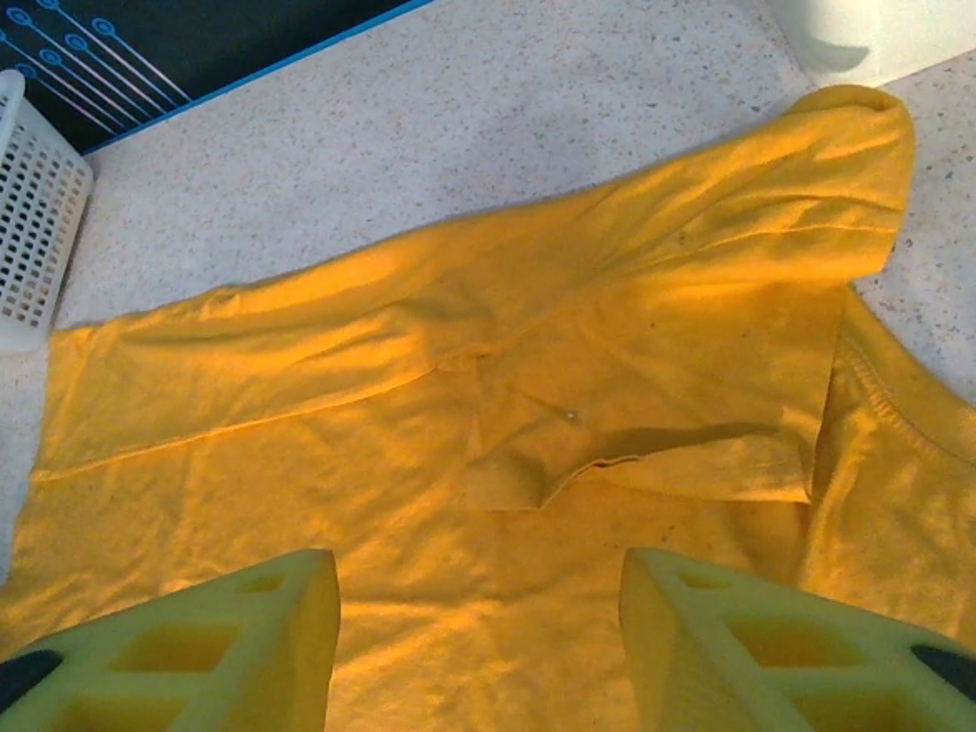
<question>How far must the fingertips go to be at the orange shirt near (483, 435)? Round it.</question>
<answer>10 inches</answer>
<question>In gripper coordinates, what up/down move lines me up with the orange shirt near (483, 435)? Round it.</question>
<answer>5 inches down</answer>
